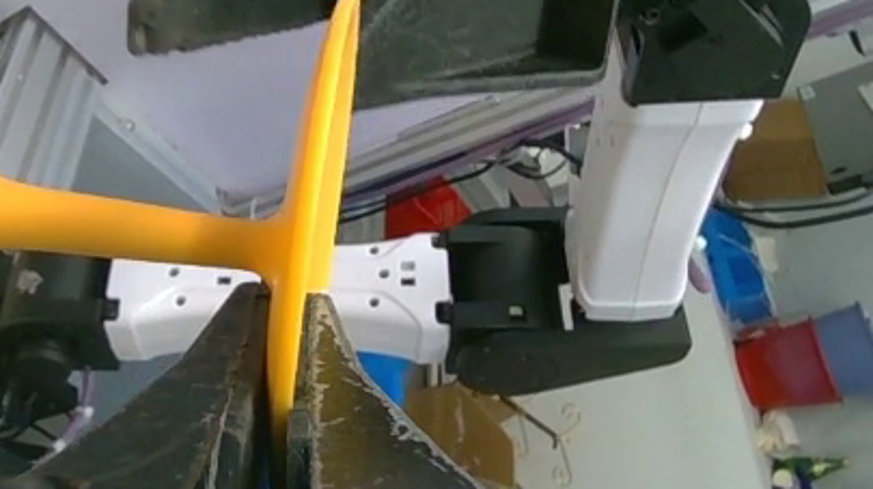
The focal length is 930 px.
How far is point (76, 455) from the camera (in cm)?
8.2
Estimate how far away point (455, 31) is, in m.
0.187
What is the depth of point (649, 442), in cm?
253.9
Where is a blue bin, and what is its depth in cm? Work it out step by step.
Position in the image: (843, 328)
Edge pixels: (834, 312), (870, 395)
Size in pixels = √((870 - 834)² + (395 - 312)²) = 90 px
Physical size ≈ 23.7 cm
Distance = focal length · physical size / size in pixels = 930 · 23.7 / 90 = 244.9 cm
